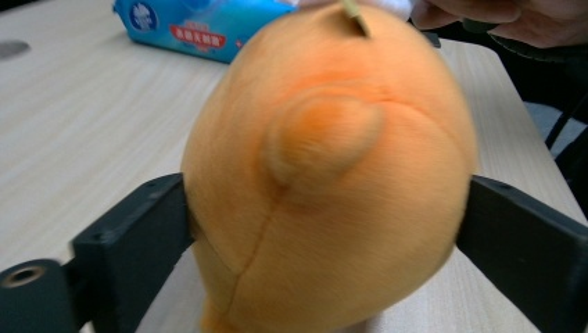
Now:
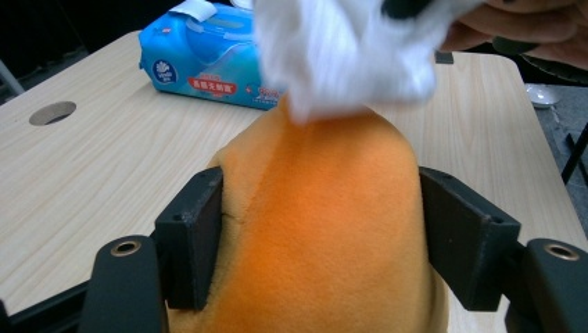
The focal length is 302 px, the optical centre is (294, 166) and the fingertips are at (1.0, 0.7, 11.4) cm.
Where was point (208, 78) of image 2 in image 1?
[194, 27]
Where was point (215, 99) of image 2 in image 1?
[199, 54]
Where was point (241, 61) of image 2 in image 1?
[235, 9]
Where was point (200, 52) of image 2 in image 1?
out of view
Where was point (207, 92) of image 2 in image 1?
[191, 44]
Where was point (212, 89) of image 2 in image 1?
[198, 41]
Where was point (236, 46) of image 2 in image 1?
out of view
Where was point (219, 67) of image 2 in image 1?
[209, 15]
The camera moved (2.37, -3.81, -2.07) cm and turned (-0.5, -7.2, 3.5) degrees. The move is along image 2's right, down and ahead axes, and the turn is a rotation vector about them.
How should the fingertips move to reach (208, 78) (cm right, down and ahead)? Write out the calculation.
Match in image 1: (194, 27)
Lens distortion: small
Without the rotation = (194, 27) rotated by (0.5, 7.2, -3.5) degrees = (226, 34)
Parallax in y = 34 − 78 = -44 px
Pixels from centre = 34 − 166 = -132 px
Depth = (focal length × move down − pixels from centre × move ahead) / parallax = (302 × (-3.81) − (-132) × (-2.07)) / (-44) = (-1150.62 − 273.24) / (-44) = -1423.86 / (-44) = 32.4 cm
Right of the camera = (x − centre x) × depth / focal length = (208 − 294) × 32.4 / 302 = -9.2 cm
Down from the camera = (y − centre y) × depth / focal length = (78 − 166) × 32.4 / 302 = -9.4 cm
From the fingertips = (right, down, depth) − fingertips = (-9.2, -9.4, 32.4) − (1.0, 0.7, 11.4) = (-10.2, -10.1, 21.0) cm
Between the fingers? no
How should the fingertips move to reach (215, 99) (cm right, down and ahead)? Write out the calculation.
Match in image 1: (199, 54)
Lens distortion: small
Without the rotation = (199, 54) rotated by (0.5, 7.2, -3.5) degrees = (233, 59)
Parallax in y = 59 − 99 = -40 px
Pixels from centre = 59 − 166 = -107 px
Depth = (focal length × move down − pixels from centre × move ahead) / parallax = (302 × (-3.81) − (-107) × (-2.07)) / (-40) = (-1150.62 − 221.49) / (-40) = -1372.11 / (-40) = 34.3 cm
Right of the camera = (x − centre x) × depth / focal length = (215 − 294) × 34.3 / 302 = -9.0 cm
Down from the camera = (y − centre y) × depth / focal length = (99 − 166) × 34.3 / 302 = -7.6 cm
From the fingertips = (right, down, depth) − fingertips = (-9.0, -7.6, 34.3) − (1.0, 0.7, 11.4) = (-10.0, -8.3, 22.9) cm
Between the fingers? no
